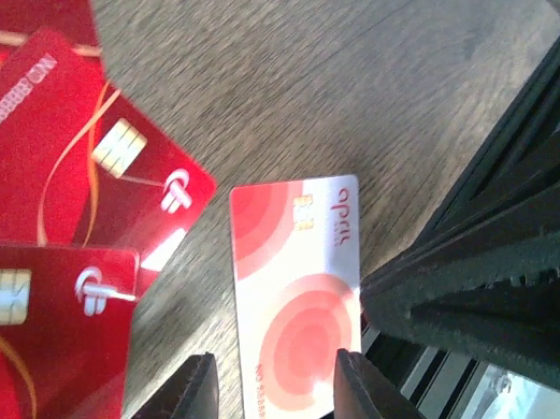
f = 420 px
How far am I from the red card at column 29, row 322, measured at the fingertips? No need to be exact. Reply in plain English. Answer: Distance is 55 millimetres.
